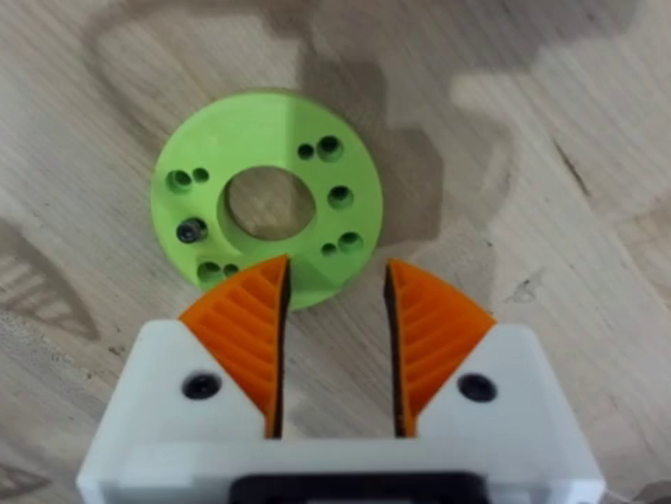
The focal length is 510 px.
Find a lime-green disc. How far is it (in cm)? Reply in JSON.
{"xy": [260, 128], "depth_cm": 17.6}
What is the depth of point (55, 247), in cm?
21.4
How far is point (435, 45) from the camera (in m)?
0.183
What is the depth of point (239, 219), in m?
0.210
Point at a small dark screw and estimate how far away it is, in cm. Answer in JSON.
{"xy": [475, 385], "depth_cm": 11.6}
